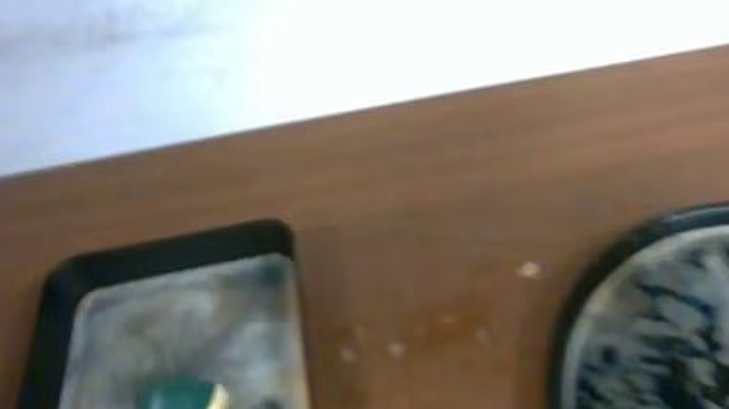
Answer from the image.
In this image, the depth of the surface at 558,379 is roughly 16 in.
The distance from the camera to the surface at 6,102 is 24 in.
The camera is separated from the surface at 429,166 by 23 in.
